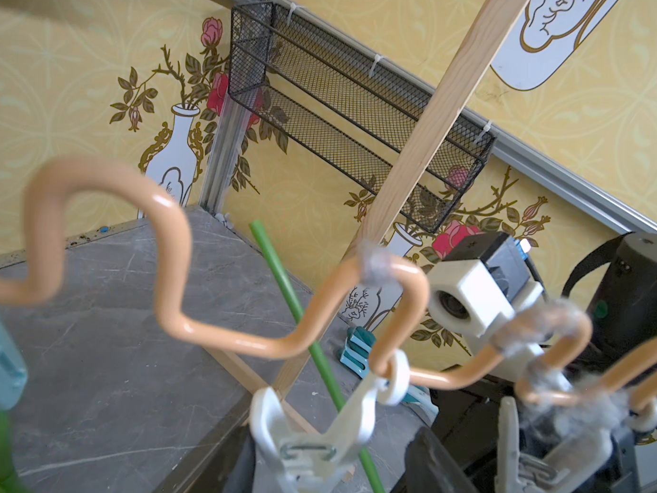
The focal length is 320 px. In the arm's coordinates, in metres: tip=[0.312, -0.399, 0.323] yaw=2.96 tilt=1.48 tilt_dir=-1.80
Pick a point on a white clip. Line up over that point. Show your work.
White clip: at (543, 480)
Where the gripper would land: (325, 443)
Error right in the image ≈ 0.106 m
Error up in the image ≈ 0.014 m (measured in the arm's xy plane; from this camera angle, the point appears below the landing spot)
Image right, in the arm's axes = (cos(yaw), sin(yaw)) = (cos(2.96), sin(2.96)) = (-0.984, 0.181)
Image up, in the arm's axes = (-sin(yaw), cos(yaw)) = (-0.181, -0.984)
Move = error right × image right + error up × image up = 0.106 × (-0.984, 0.181) + 0.014 × (-0.181, -0.984) = (-0.107, 0.005) m
Goal = tip + move = (0.312, -0.399) + (-0.107, 0.005) = (0.205, -0.394) m
Distance to move = √((-0.107)² + 0.005²) = 0.107 m
Already lined up (within 0.02 m)? 0.107 ≥ 0.02, so no
